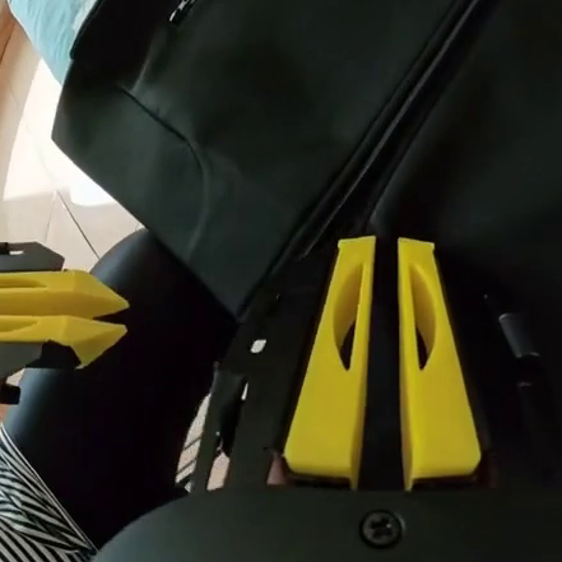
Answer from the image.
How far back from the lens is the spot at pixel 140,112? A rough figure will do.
23 centimeters or so.
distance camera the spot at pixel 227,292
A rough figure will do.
Maybe 22 centimeters.
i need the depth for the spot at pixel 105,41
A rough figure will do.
Somewhere near 22 centimeters.
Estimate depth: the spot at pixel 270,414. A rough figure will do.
Estimated at 7 centimeters.
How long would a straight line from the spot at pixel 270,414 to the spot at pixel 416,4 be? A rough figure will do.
Just about 17 centimeters.
